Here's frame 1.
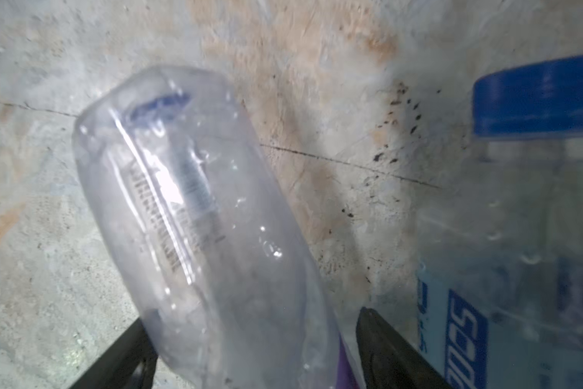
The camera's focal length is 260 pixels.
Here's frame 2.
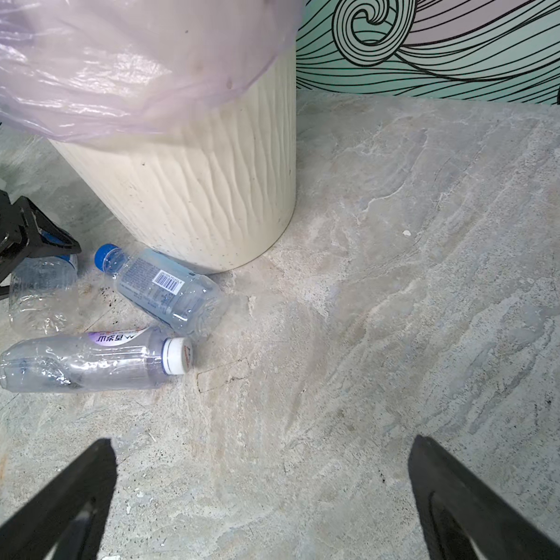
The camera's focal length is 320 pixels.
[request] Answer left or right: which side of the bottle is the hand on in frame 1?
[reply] Left.
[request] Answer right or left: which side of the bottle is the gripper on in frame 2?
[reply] Right.
